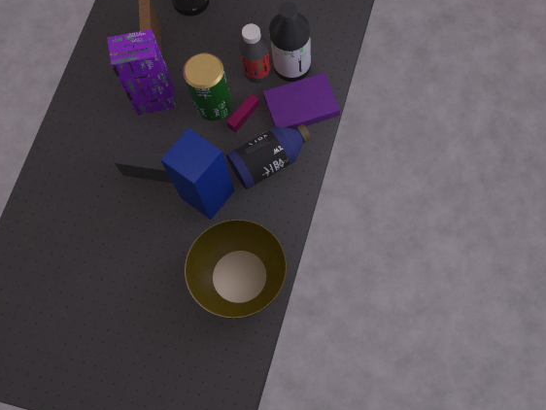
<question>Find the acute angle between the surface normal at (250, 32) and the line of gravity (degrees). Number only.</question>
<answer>1</answer>
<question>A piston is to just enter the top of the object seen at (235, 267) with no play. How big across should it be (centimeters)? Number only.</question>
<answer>15.5</answer>
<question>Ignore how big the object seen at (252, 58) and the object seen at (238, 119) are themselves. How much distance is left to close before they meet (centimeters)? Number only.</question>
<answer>3.4</answer>
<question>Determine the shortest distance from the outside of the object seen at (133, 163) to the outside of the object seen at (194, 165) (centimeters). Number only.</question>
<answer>2.6</answer>
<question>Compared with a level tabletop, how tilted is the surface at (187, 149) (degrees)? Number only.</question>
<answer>0</answer>
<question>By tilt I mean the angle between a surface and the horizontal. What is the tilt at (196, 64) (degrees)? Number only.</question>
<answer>0</answer>
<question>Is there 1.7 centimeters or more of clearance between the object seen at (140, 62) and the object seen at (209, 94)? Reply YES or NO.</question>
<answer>YES</answer>
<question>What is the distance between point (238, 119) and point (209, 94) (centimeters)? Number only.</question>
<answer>8.4</answer>
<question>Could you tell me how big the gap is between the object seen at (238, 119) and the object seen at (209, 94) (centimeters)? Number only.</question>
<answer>1.5</answer>
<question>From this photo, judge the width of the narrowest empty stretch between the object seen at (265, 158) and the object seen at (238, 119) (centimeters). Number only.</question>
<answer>4.6</answer>
